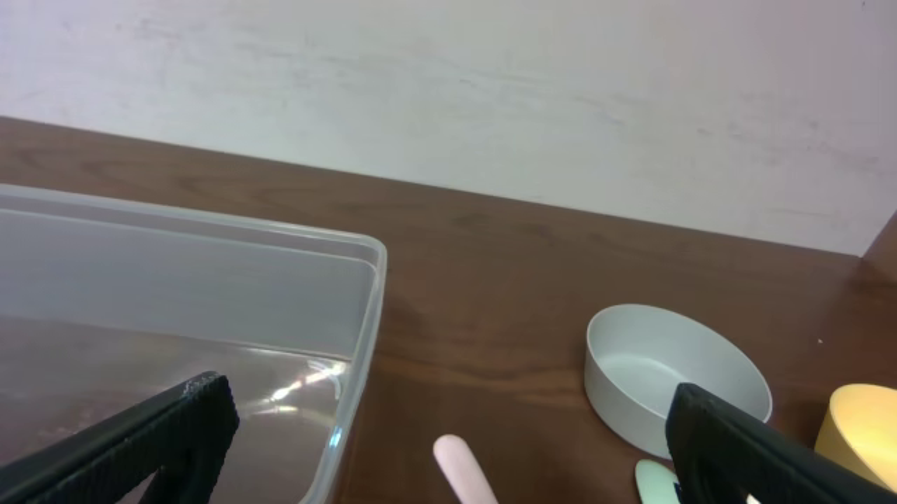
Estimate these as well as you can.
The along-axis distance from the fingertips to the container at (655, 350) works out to 22.7 centimeters.
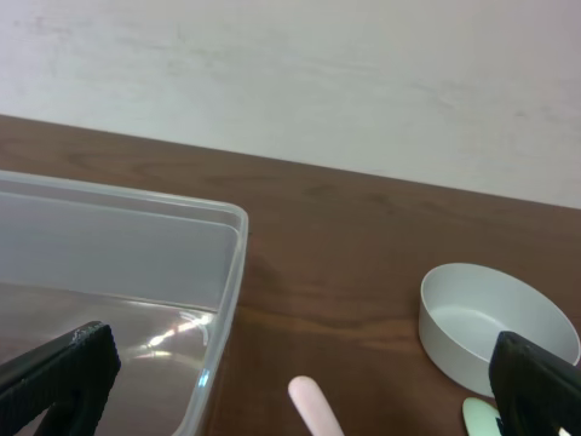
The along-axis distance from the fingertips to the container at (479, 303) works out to 22.6 centimeters.
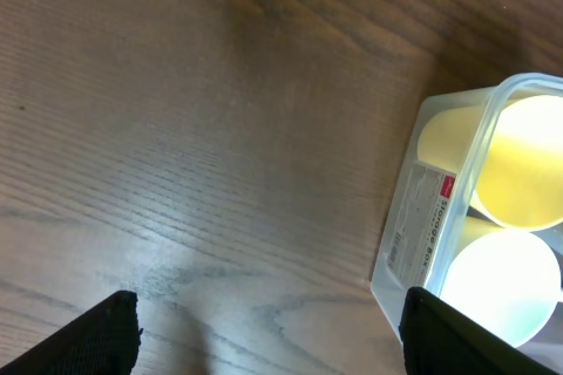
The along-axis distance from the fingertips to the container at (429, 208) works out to 12.6 centimeters.
